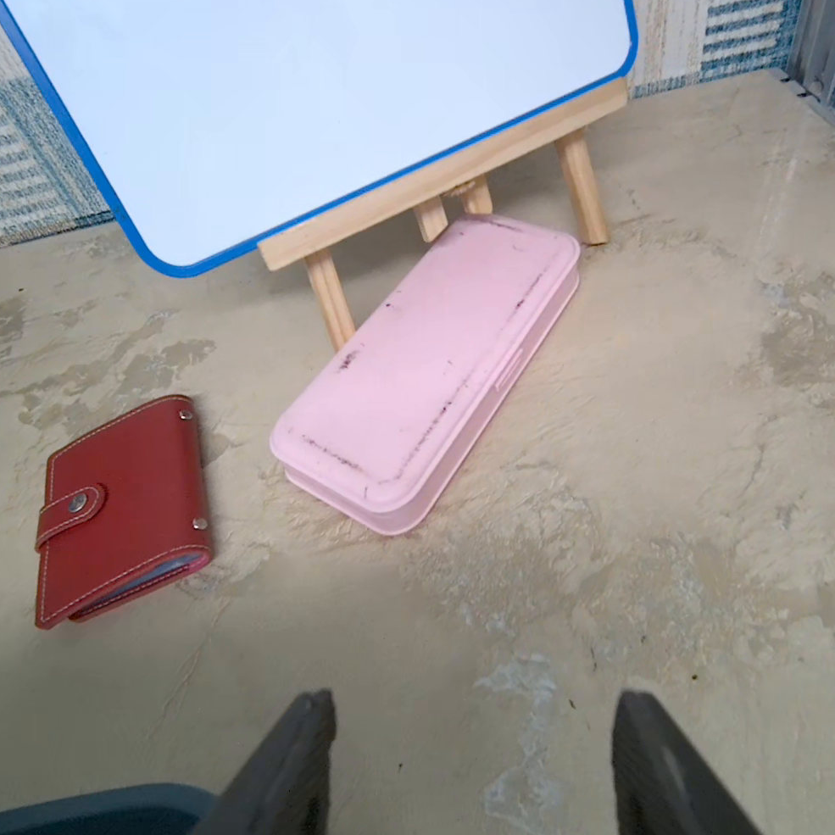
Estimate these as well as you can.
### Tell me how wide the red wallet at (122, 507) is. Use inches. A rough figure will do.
Roughly 3 in.

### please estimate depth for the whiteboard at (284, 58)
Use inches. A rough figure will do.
Roughly 11 in.

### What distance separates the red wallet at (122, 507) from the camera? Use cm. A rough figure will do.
Roughly 29 cm.

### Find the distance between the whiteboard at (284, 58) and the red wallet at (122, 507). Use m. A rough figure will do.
Roughly 0.22 m.

